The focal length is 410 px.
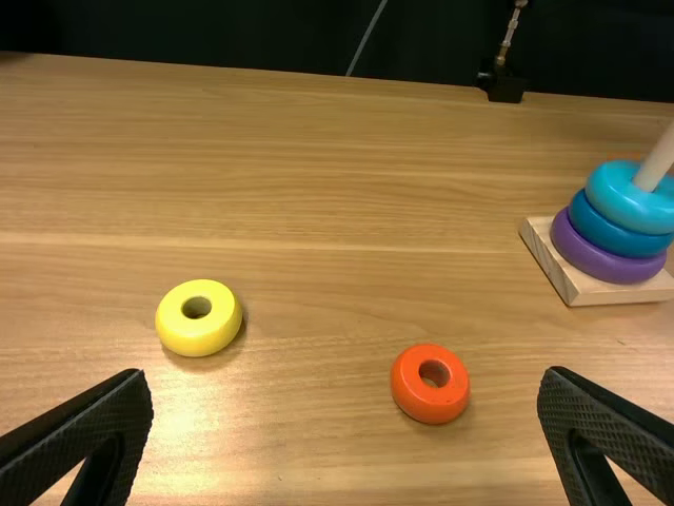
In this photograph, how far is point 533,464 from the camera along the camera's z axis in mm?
207

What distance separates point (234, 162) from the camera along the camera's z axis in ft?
1.262

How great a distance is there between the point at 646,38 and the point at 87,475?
89.3 cm

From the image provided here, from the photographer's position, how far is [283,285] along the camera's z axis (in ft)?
0.922

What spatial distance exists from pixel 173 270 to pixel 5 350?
0.099m

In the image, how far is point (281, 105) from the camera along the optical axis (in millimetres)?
484

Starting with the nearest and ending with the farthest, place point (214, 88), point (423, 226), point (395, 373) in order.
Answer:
point (395, 373) < point (423, 226) < point (214, 88)

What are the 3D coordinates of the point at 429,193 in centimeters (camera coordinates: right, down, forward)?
(8.1, -5.3, 38.0)

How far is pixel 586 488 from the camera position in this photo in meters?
0.067

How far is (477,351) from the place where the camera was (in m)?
0.256

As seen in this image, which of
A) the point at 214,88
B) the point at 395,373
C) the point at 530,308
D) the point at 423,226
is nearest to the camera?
the point at 395,373

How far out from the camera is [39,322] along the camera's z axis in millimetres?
240

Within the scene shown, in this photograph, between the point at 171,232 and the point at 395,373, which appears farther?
the point at 171,232

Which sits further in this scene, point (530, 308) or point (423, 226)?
point (423, 226)

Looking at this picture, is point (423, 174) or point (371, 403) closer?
point (371, 403)

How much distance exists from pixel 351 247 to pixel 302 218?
0.161 ft

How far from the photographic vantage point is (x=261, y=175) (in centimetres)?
37.5

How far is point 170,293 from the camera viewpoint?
24.1 centimetres

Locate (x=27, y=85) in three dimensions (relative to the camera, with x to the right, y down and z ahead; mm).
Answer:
(-350, -185, 456)

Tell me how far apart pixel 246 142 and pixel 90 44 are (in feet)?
1.022

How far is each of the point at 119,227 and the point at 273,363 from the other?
6.55 inches

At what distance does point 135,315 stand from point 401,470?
17.7cm

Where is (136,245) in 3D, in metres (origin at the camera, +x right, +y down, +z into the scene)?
(-0.146, -0.004, 0.294)
